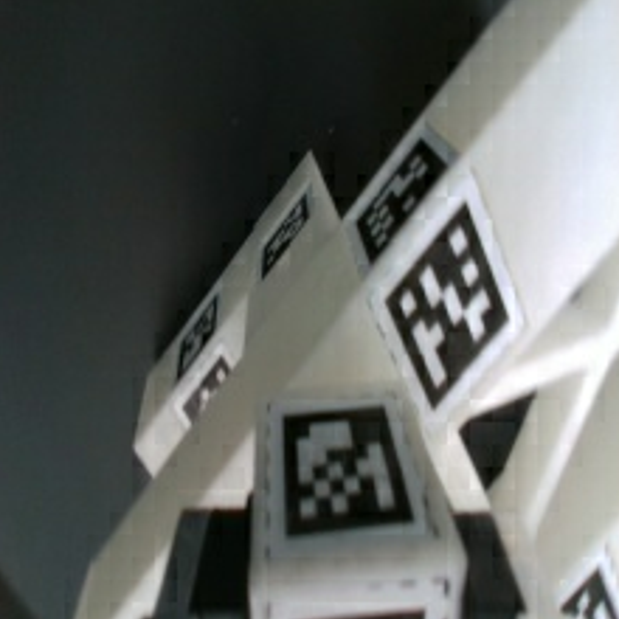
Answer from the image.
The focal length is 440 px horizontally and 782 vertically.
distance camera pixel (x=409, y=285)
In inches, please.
3.8 inches

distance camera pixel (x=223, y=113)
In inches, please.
7.0 inches

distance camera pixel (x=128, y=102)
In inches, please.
6.9 inches

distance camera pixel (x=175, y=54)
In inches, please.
6.8 inches

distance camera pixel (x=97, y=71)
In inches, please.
6.8 inches

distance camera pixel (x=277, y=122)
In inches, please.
7.1 inches

